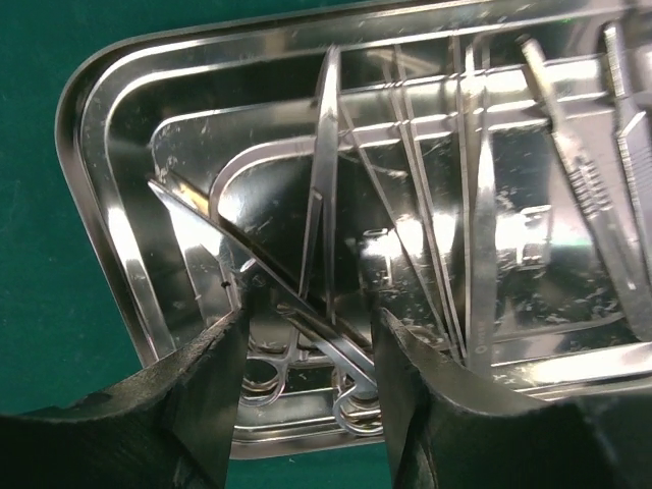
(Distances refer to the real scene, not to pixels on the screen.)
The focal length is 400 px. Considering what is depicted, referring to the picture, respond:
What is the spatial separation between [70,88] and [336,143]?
0.276 feet

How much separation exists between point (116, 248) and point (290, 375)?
0.279ft

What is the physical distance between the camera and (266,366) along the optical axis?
165 mm

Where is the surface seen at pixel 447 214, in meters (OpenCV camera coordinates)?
(0.042, -0.012, 0.144)

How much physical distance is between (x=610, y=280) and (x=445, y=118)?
9.6 cm

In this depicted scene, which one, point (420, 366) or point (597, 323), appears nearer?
point (420, 366)

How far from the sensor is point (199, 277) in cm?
14.9

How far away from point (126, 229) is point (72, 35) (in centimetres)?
6.2

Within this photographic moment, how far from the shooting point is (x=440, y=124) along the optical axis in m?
0.132

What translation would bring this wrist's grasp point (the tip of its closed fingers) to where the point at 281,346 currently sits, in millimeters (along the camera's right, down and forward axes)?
(-13, 16, 14)

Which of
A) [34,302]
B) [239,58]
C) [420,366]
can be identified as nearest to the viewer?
[420,366]

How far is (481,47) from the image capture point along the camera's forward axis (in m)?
0.123

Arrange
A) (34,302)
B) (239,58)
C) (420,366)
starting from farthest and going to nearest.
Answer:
(34,302)
(239,58)
(420,366)

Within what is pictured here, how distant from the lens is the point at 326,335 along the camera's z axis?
157 millimetres

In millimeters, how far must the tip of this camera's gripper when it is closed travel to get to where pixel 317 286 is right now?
11

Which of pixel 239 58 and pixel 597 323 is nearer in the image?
pixel 239 58

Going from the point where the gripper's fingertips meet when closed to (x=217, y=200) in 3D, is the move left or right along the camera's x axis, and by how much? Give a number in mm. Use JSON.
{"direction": "left", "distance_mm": 32}

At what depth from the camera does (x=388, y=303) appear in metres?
0.157

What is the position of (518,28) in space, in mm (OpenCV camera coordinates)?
(57, -68, 121)

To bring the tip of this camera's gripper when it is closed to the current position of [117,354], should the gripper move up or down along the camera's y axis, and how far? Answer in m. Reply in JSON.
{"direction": "down", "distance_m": 0.019}

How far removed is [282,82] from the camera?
4.92 inches

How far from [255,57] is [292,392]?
131 mm

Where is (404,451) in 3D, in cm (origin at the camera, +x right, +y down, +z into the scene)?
(1.6, 4.5, 8.7)

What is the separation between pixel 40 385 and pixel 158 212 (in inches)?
3.87

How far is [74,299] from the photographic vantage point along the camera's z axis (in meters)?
0.151

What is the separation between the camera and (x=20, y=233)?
0.461 ft

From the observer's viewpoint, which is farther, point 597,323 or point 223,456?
point 597,323
